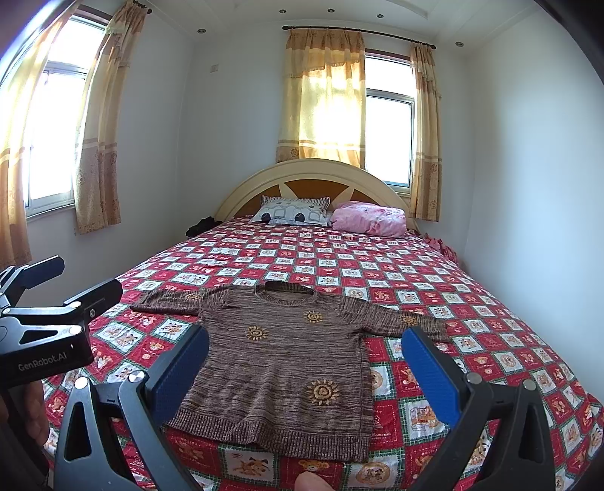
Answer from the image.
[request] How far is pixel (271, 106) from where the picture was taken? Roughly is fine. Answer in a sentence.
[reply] Relative to the camera, pixel (271, 106) sits at a depth of 182 cm.
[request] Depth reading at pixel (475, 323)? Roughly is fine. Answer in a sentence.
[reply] From the viewpoint of this photo, pixel (475, 323) is 56 cm away.
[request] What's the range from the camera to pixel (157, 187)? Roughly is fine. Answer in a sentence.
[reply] In this image, the depth of pixel (157, 187) is roughly 176 cm.
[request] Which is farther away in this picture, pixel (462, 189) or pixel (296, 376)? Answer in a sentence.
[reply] When pixel (462, 189) and pixel (296, 376) are compared by camera distance, the farther is pixel (462, 189).
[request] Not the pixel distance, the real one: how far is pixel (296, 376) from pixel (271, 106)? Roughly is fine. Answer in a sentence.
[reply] In the real scene, pixel (296, 376) and pixel (271, 106) are separated by 221 cm, point to point.
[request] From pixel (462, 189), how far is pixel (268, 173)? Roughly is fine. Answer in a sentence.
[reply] The direct distance between pixel (462, 189) and pixel (268, 173) works out to 191 cm.
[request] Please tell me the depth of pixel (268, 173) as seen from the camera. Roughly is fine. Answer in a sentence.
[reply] Pixel (268, 173) has a depth from the camera of 198 cm.
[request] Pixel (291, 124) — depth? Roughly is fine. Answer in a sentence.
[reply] Measured from the camera, pixel (291, 124) is 183 cm away.
